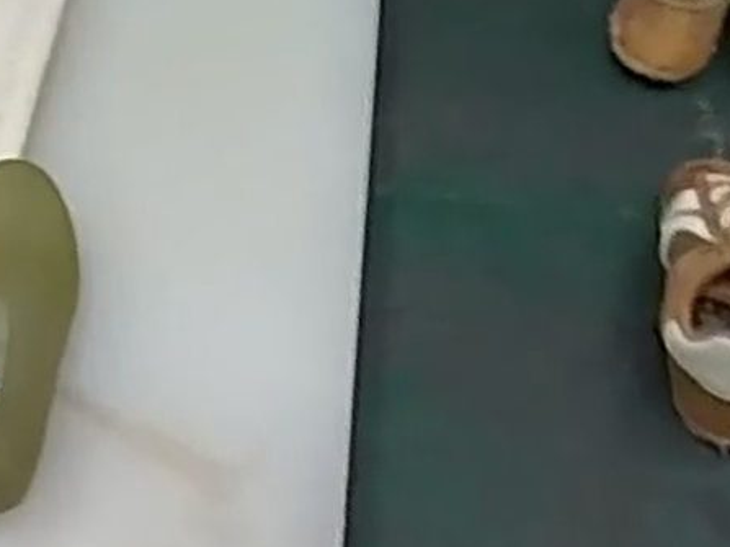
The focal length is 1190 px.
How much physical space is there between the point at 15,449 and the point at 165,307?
13.4 centimetres

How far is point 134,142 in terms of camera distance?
755 millimetres

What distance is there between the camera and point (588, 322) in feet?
2.64

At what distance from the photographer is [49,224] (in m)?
0.70

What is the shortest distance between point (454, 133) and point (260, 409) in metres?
0.32

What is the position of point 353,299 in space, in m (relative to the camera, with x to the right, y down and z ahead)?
(-0.010, 0.015, 0.731)

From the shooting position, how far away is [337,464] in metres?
0.66

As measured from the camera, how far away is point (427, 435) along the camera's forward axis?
2.423 ft

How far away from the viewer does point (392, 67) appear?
934 mm

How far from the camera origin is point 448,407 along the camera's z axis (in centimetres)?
75.3

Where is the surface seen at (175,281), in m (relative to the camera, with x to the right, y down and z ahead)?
(-0.112, 0.005, 0.702)

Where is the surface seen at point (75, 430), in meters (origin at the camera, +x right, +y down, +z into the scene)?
(-0.159, 0.087, 0.647)

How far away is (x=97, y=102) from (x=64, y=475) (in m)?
0.27

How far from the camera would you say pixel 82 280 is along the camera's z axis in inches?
27.75

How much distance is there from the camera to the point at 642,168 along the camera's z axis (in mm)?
908
